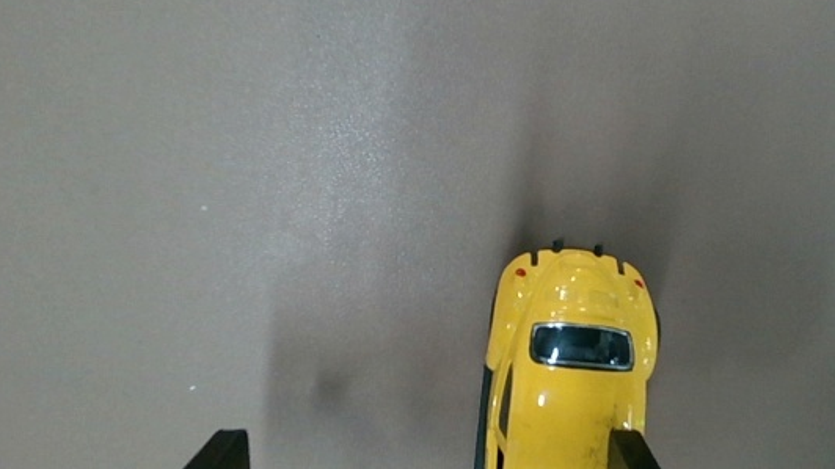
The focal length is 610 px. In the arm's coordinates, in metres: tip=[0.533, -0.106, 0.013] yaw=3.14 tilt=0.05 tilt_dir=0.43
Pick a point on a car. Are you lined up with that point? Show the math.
Car: pixel (557, 441)
Going straight down, the gripper lands at: (438, 404)
Offset right in the image: about 0.034 m
Offset up in the image: about 0.006 m (measured parallel to the ground, though from here the point appears below the landing spot)
Image right, in the arm's axes = (cos(yaw), sin(yaw)) = (cos(3.14), sin(3.14)) = (-1.000, 0.002)
Image up, in the arm's axes = (-sin(yaw), cos(yaw)) = (-0.002, -1.000)
Move = offset right * image right + offset up * image up = 0.034 * (-1.000, 0.002) + 0.006 * (-0.002, -1.000) = (-0.034, -0.006) m
Target = tip + move = (0.533, -0.106) + (-0.034, -0.006) = (0.499, -0.112) m
Distance to move = sqrt((-0.034)^2 + (-0.006)^2) = 0.035 m
Lined up (within 0.02 m)? 0.035 >= 0.02, so no
